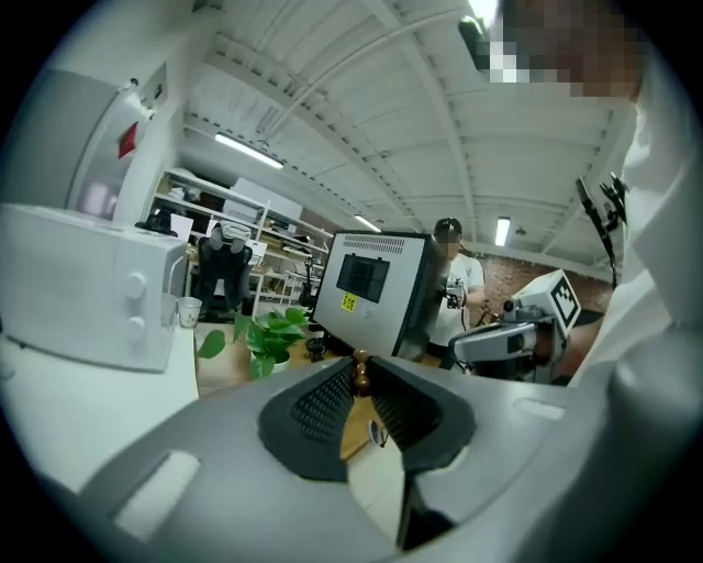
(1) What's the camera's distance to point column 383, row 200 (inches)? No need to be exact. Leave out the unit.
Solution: 137
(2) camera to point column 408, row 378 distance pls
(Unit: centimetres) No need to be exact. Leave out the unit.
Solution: 8
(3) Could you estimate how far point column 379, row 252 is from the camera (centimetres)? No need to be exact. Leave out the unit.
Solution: 54
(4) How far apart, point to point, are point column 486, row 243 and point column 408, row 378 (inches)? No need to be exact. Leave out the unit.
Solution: 189
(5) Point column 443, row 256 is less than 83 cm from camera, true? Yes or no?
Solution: yes
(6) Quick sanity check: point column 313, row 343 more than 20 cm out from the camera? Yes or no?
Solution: yes
